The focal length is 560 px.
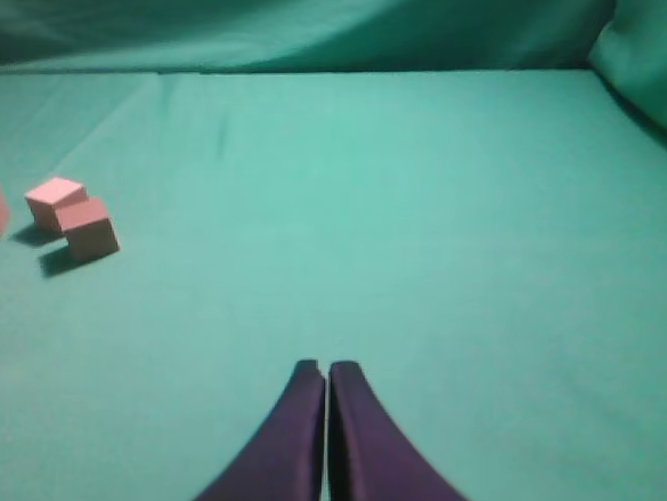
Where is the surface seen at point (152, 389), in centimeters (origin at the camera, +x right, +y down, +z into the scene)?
(-9.0, 6.9, 28.2)

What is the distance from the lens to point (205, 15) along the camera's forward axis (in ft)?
2.031

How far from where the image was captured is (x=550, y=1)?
58.1 cm

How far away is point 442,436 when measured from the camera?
251 millimetres

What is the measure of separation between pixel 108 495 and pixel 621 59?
570 millimetres

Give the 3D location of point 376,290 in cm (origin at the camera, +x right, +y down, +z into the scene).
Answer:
(2.6, 2.4, 33.3)

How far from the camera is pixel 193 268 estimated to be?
1.185 feet

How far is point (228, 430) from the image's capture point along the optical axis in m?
0.260

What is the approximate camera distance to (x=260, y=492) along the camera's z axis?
68 mm

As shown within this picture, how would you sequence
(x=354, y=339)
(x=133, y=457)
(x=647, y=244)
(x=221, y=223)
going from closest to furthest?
(x=133, y=457)
(x=354, y=339)
(x=647, y=244)
(x=221, y=223)

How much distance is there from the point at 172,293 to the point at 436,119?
0.305 m

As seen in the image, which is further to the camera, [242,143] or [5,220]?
[242,143]

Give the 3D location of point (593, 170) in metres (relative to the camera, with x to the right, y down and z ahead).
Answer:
(0.198, -0.061, 0.430)

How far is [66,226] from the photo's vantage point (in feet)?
1.188

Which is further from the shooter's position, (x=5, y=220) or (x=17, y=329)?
(x=5, y=220)

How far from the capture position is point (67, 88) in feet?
2.101

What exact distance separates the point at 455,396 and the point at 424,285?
0.082 metres

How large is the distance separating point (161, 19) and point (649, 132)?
51.1 cm

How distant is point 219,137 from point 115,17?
24.3cm

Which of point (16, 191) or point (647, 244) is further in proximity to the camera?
point (16, 191)

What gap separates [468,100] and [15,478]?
480mm

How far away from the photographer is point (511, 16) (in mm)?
594

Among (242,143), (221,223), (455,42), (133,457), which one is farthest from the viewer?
(455,42)
